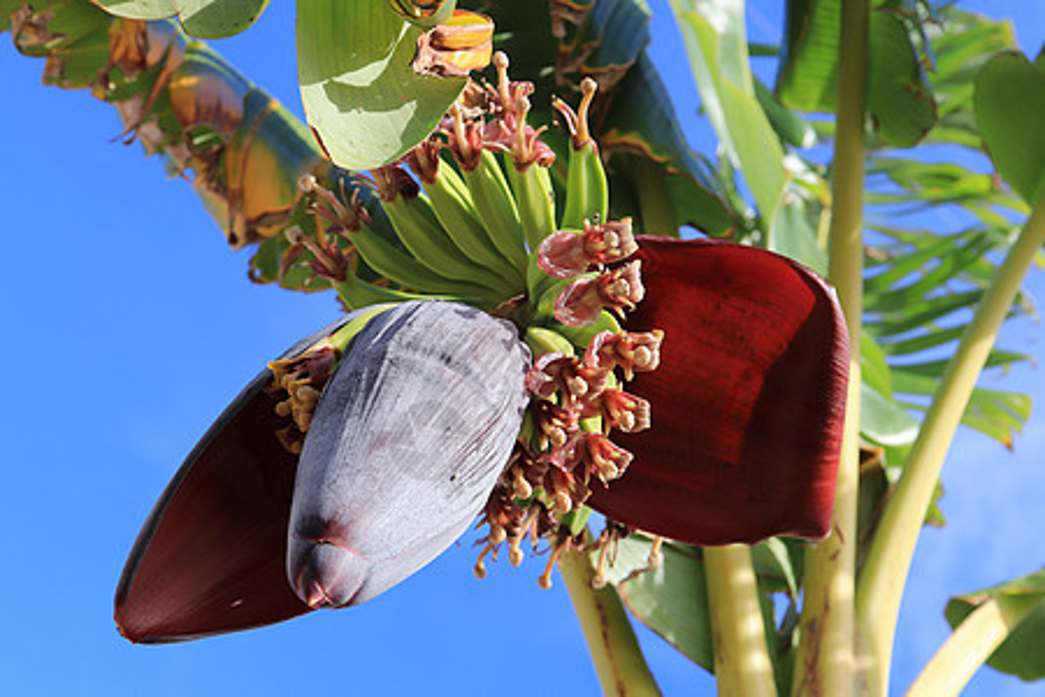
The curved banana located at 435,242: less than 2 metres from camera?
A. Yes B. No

A

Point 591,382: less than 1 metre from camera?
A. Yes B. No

A

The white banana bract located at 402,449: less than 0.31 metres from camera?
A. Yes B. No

B

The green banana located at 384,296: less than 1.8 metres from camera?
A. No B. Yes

B

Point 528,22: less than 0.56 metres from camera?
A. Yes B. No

B

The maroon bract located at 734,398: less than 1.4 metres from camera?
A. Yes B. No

A

